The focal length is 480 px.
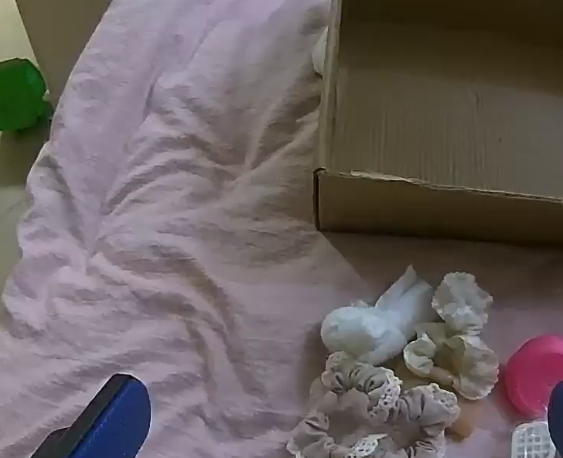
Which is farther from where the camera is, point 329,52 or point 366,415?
point 329,52

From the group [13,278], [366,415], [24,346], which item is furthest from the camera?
[13,278]

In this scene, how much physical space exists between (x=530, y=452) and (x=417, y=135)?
218 millimetres

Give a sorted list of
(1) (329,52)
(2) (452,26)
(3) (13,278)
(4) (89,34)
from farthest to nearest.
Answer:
1. (4) (89,34)
2. (2) (452,26)
3. (3) (13,278)
4. (1) (329,52)

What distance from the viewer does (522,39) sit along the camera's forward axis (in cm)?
33.0

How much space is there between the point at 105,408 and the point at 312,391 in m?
0.151

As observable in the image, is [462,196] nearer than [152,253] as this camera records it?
Yes

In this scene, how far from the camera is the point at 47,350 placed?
256 mm

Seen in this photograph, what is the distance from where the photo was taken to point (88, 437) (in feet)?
0.274

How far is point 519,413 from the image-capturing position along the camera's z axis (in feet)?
0.696

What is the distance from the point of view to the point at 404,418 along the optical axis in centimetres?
19.7

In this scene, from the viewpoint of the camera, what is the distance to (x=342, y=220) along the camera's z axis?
0.273 metres

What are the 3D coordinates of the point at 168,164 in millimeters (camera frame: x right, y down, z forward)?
(-81, -46, 334)

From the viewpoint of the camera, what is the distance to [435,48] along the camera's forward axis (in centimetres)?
33.7

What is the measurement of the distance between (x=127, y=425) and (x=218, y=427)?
0.137m

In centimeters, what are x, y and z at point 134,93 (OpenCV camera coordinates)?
(-12.4, -11.1, 37.1)

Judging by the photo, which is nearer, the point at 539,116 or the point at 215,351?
the point at 215,351

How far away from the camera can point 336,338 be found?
225 mm

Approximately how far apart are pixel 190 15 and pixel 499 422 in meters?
0.416

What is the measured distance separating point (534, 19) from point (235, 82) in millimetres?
244

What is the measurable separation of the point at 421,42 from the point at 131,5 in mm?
275

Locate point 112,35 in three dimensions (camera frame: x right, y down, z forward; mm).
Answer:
(-160, -176, 394)

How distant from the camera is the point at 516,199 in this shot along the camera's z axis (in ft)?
0.665
